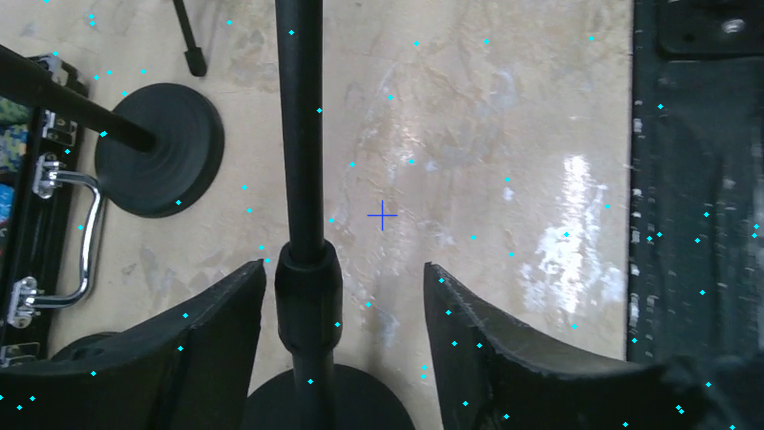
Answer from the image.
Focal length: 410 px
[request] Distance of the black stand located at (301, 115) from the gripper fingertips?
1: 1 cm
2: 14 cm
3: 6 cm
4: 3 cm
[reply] 3: 6 cm
